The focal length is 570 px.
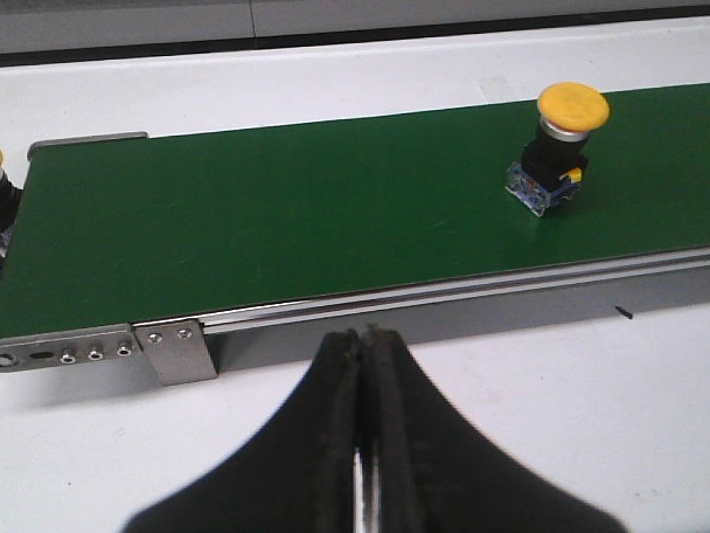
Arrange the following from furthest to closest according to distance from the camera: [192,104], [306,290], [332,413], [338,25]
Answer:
1. [338,25]
2. [192,104]
3. [306,290]
4. [332,413]

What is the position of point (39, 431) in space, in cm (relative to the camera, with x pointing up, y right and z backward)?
(-9.7, -18.6, -34.7)

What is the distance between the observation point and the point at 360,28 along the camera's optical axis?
582mm

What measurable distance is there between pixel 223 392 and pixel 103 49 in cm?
38.8

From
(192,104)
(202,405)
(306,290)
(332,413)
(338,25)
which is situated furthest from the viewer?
(338,25)

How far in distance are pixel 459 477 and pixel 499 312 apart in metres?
0.342

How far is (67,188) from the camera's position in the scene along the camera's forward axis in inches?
14.45

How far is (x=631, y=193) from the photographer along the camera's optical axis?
36.9 cm

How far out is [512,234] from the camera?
348mm

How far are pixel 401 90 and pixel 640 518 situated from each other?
0.392 m

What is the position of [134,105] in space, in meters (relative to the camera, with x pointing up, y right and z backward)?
(0.146, -0.200, -0.519)

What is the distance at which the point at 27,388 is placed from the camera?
1.187ft

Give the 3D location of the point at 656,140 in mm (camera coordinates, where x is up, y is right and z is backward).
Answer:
(88, 212, -399)

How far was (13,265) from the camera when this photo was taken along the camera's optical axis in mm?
331

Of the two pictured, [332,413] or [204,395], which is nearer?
[332,413]

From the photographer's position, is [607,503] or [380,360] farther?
[607,503]

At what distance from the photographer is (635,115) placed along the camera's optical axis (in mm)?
416

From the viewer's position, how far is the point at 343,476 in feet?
0.245

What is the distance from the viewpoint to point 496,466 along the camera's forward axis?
72 millimetres

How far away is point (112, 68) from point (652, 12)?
57.1 cm

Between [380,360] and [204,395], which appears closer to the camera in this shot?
[380,360]

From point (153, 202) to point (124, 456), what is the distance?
15.1cm

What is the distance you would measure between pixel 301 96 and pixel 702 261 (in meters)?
0.355
